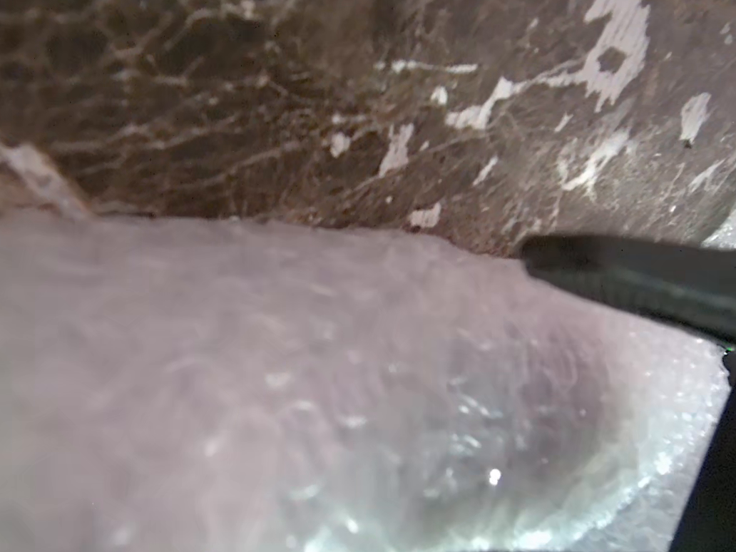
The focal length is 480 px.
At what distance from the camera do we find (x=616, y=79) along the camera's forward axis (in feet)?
0.474

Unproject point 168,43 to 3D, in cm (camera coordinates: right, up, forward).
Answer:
(-3.0, 3.2, 7.1)

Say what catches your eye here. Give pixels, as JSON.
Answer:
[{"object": "roll", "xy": [129, 423]}]

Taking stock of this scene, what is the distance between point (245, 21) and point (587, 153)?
0.116m

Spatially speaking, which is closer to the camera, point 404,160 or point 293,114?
point 293,114

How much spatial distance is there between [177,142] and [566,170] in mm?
118

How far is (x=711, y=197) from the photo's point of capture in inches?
9.48

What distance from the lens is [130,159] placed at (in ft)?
0.249

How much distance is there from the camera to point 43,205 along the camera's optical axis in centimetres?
7.1

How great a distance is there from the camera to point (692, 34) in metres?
0.155

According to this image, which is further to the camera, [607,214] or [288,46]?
[607,214]

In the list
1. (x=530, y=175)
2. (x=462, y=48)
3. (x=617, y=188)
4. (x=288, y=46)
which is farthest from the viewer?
(x=617, y=188)

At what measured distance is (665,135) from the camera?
0.179 meters

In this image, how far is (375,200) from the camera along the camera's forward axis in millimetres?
114

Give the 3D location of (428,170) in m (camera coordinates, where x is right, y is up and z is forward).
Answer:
(0.014, 0.023, 0.119)

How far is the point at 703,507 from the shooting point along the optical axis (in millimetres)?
110

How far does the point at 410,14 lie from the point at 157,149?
51 millimetres

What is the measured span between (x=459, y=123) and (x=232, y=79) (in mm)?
57
